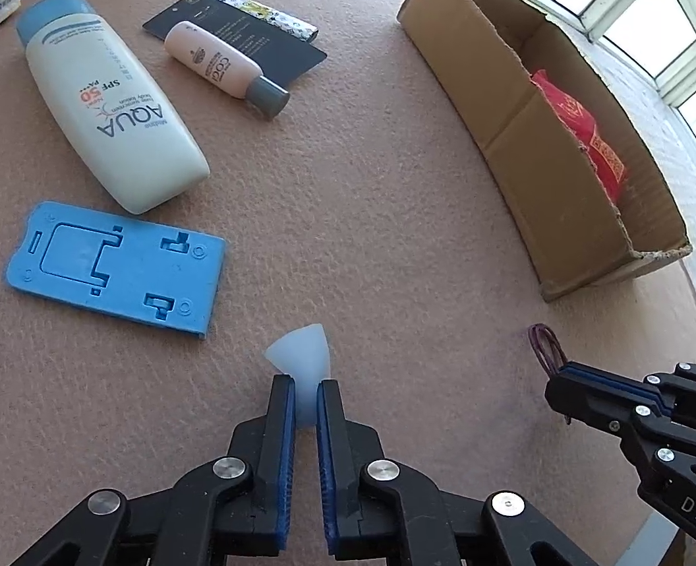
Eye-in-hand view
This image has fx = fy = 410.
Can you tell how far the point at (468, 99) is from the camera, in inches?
Roughly 9.4 in from the viewpoint.
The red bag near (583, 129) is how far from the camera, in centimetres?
22.2 cm.
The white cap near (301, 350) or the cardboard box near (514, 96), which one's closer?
The closer one is the white cap.
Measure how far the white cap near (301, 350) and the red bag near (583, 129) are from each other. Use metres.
It's about 0.230 m.
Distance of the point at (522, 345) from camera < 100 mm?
No.
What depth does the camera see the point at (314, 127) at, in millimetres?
About 191 mm from the camera.
